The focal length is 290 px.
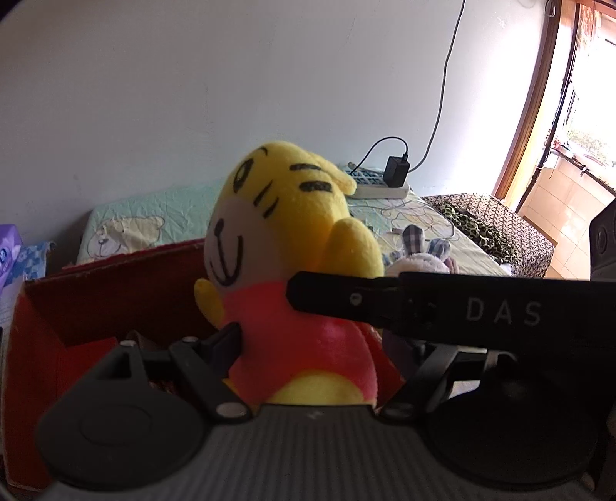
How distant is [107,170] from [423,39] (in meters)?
0.837

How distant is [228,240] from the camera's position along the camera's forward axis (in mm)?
139

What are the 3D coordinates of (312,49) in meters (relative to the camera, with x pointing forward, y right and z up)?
(0.497, -0.010, 0.442)

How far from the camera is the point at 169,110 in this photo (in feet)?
1.464

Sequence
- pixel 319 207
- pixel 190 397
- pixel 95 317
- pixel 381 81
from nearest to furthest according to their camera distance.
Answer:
pixel 190 397 → pixel 319 207 → pixel 95 317 → pixel 381 81

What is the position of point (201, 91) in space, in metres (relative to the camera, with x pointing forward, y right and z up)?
(0.455, -0.224, 0.318)

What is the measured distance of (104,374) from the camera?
67 mm

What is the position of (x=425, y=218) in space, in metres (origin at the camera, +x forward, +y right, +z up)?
(0.610, 0.242, 0.085)

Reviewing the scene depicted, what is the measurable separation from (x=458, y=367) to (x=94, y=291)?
27.5 centimetres

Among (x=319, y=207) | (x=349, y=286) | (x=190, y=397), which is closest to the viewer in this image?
(x=190, y=397)

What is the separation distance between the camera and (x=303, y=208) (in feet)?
0.407

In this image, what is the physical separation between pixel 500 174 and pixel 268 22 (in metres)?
1.318

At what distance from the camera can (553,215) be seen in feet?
6.394

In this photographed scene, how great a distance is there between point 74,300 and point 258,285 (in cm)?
20.9

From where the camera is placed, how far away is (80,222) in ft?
1.522

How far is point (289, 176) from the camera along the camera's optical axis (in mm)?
129

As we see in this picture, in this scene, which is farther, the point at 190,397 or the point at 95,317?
the point at 95,317

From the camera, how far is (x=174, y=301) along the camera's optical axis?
0.251 m

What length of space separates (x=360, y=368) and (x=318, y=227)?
6.3 cm

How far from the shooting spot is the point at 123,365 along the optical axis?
0.077m

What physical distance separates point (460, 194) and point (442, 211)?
33.7 cm

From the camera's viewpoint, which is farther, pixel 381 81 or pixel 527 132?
pixel 527 132

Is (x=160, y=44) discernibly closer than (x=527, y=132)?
Yes
